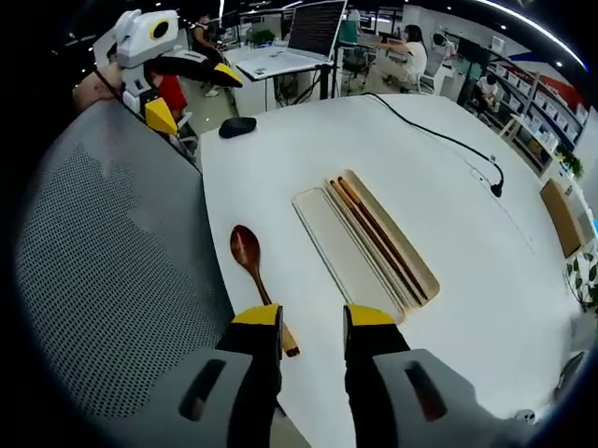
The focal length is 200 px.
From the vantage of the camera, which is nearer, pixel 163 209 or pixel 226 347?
pixel 226 347

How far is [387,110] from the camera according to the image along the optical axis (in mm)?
525

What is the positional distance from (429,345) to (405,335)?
0.132 feet

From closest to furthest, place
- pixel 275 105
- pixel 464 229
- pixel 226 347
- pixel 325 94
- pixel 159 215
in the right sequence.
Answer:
pixel 226 347
pixel 159 215
pixel 464 229
pixel 325 94
pixel 275 105

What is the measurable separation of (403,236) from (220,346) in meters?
0.249

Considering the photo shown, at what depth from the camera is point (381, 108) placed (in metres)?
0.531

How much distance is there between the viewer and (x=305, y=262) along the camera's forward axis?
254 millimetres

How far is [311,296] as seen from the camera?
0.228 metres

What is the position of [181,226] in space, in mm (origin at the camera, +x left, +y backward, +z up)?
(186, -247, -12)

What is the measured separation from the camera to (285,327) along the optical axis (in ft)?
0.667

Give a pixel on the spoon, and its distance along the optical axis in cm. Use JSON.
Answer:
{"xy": [259, 282], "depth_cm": 23.1}

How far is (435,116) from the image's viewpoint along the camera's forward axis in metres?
0.546

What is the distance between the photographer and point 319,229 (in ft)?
0.924

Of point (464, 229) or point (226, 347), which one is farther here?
point (464, 229)

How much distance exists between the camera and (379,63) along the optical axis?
1637mm

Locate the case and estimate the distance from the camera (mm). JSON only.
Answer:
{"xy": [368, 245], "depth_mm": 261}

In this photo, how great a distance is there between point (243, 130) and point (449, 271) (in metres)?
0.513

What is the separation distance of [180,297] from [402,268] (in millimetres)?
276

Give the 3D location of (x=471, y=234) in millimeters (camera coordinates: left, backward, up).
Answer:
(-292, -267, -30)
